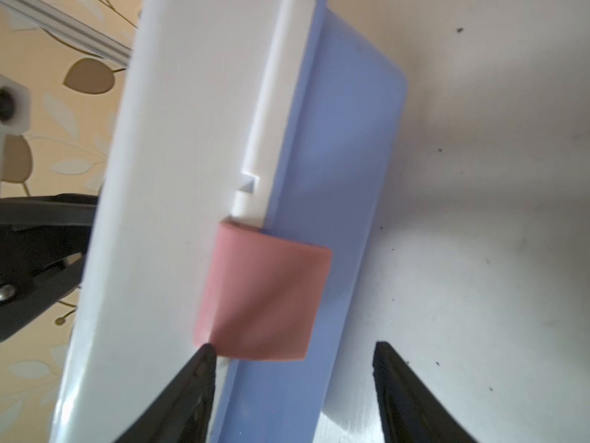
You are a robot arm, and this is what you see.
The pink latch width?
=> about 1.8 inches
The pink latch — depth?
=> about 3.8 inches
